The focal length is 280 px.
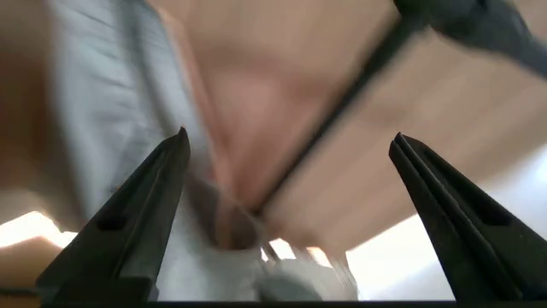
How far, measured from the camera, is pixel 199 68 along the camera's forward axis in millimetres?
462

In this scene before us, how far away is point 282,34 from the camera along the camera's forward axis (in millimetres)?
434

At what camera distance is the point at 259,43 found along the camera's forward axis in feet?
1.442

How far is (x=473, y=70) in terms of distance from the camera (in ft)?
1.853

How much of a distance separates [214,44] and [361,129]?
1.423 feet

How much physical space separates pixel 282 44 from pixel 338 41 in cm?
9.9

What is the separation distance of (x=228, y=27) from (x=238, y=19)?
19mm

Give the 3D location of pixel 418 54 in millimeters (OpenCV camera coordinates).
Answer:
(295, -199, 545)

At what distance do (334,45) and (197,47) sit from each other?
0.228 m

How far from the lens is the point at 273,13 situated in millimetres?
401

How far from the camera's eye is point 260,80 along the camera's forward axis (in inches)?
19.92

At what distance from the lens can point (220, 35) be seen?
0.415 metres

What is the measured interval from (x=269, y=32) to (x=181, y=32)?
5.14 inches

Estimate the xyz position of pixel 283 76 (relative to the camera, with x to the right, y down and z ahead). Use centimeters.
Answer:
(2.4, -14.3, 50.6)

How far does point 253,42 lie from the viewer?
1.430ft

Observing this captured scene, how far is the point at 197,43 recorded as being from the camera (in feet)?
1.374

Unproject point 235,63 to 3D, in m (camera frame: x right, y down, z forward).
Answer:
(-0.058, -0.152, 0.464)

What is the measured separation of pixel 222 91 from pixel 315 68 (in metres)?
0.175
